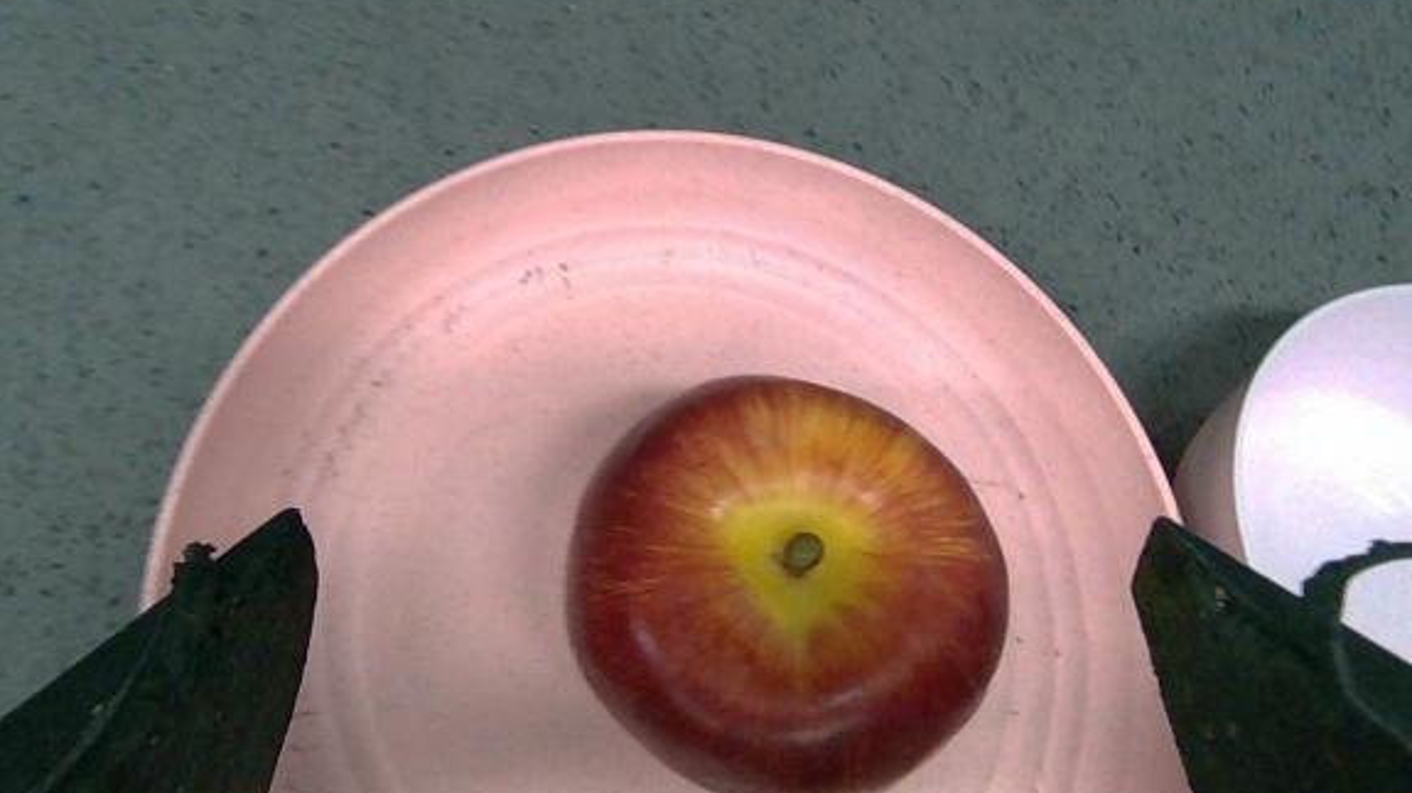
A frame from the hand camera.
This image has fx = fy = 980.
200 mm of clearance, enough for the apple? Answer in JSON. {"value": true}
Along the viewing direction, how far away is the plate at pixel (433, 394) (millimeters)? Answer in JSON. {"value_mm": 240}
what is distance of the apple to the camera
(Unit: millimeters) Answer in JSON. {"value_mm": 164}
